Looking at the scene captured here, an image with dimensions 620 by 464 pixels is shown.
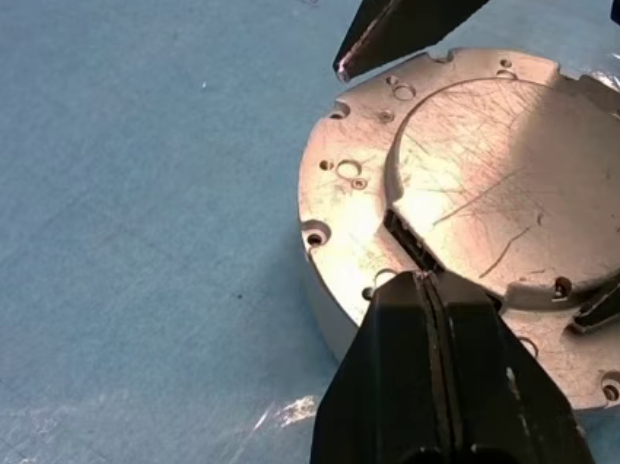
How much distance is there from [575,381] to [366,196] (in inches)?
2.04

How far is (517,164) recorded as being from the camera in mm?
113

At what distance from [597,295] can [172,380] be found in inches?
3.61

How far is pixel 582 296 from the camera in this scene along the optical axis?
0.327 feet

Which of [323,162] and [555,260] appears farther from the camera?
[323,162]

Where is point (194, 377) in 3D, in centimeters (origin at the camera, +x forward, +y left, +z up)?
(13.4, 2.6, -3.3)

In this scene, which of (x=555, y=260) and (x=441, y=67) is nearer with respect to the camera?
(x=555, y=260)

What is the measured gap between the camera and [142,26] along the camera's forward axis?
0.213 meters

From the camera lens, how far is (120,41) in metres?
0.208

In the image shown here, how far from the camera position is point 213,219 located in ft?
0.526

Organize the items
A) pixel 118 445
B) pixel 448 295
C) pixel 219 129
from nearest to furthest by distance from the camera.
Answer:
1. pixel 448 295
2. pixel 118 445
3. pixel 219 129

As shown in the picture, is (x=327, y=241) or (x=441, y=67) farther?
(x=441, y=67)

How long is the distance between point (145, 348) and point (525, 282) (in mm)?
88

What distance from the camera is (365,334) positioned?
0.254 ft

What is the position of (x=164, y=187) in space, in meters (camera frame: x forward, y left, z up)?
(0.168, 0.041, 0.013)

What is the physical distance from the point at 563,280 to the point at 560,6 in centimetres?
16.8

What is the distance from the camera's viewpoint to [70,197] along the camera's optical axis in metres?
0.166

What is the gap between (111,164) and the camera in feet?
0.570

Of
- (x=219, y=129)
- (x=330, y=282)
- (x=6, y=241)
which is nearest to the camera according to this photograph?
(x=330, y=282)

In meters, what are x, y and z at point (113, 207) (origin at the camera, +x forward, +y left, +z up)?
(0.164, 0.054, 0.007)

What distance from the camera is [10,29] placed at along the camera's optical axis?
0.694ft

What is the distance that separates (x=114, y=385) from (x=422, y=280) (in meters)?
0.079
